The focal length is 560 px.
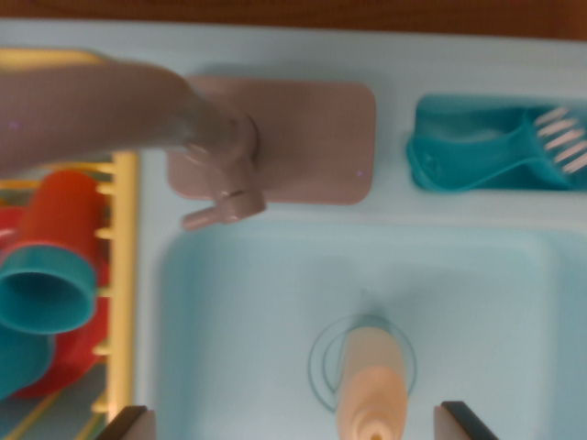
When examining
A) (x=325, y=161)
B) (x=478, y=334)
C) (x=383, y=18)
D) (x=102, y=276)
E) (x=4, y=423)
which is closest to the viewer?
(x=325, y=161)

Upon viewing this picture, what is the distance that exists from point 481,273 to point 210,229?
0.147 m

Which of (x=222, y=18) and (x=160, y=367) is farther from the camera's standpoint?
(x=222, y=18)

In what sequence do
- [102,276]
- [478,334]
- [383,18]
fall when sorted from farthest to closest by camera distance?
[383,18], [478,334], [102,276]

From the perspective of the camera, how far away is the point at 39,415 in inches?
10.77

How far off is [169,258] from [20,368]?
8.0cm

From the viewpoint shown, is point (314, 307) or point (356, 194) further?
point (314, 307)

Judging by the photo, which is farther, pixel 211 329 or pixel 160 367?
pixel 211 329

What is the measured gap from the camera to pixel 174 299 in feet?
0.876

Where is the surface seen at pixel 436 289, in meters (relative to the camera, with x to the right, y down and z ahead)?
(0.075, 0.034, 0.305)

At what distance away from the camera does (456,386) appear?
12.21 inches

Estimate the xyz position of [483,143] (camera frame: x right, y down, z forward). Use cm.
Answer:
(8.3, -3.7, 25.1)

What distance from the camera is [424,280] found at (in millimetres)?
304

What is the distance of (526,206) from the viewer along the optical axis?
243 mm

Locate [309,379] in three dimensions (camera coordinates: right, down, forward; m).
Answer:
(0.007, 0.085, 0.311)

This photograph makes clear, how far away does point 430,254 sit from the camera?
30.3 cm

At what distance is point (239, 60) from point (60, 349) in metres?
0.167

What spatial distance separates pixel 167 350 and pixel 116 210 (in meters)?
0.071

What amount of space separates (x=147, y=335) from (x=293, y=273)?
0.292ft

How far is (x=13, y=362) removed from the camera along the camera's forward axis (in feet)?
0.798

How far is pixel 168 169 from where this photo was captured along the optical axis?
0.730ft

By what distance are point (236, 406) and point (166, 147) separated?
217 mm

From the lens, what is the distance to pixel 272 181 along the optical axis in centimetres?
22.3
